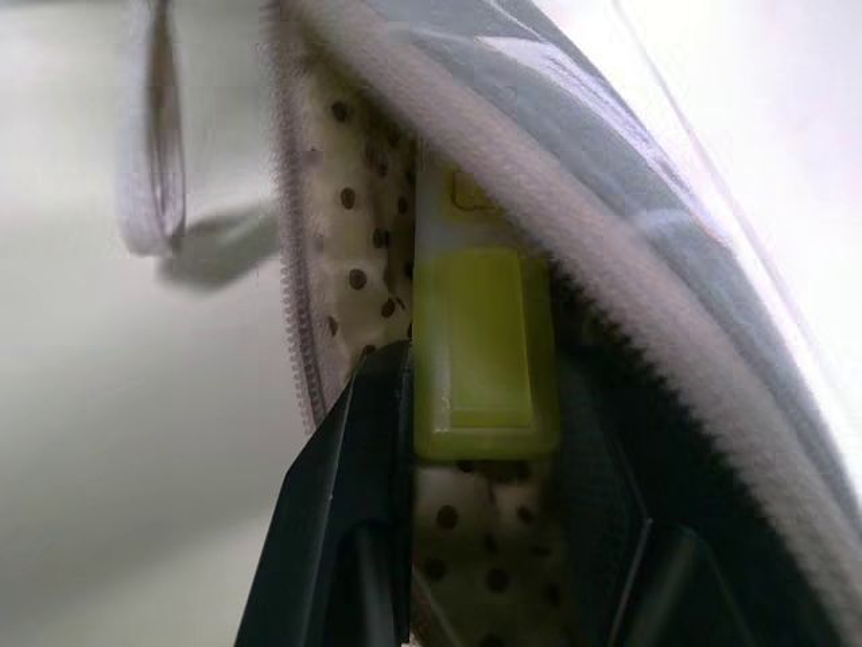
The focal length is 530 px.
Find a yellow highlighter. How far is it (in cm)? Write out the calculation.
Pixel: (486, 405)
Edges: (414, 306), (549, 302)
Size in the image = √((549 - 414)² + (306 - 302)²) = 135 px
Real size ≈ 2.2 cm
Distance = focal length × real size / size in the image = 530 × 2.2 / 135 = 8.6 cm
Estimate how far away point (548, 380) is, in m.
0.08
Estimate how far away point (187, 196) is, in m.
0.14
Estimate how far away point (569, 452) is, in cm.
7.8
